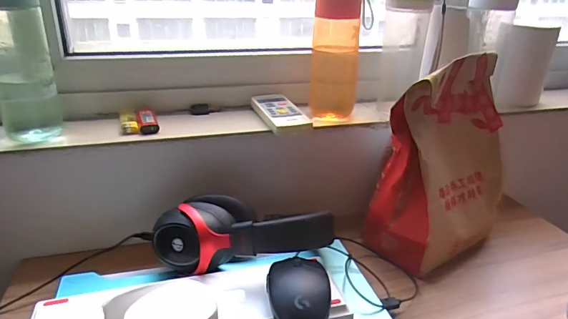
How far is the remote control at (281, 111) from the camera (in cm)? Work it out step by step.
Opposite edges: (251, 98), (312, 127)
Physical size across the line of sight ≈ 10.0 cm
Size in the image = sqrt((312 - 251)^2 + (127 - 98)^2) = 68 px
Focal length ≈ 420 px
Distance from the camera = focal length * physical size / size in the image = 420 * 10.0 / 68 = 61.8 cm
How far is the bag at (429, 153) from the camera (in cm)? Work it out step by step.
Opposite edges: (469, 54), (416, 276)
Physical size across the line of sight ≈ 31.8 cm
Size in the image = sqrt((469 - 416)^2 + (276 - 54)^2) = 228 px
Distance from the camera = focal length * physical size / size in the image = 420 * 31.8 / 228 = 58.6 cm
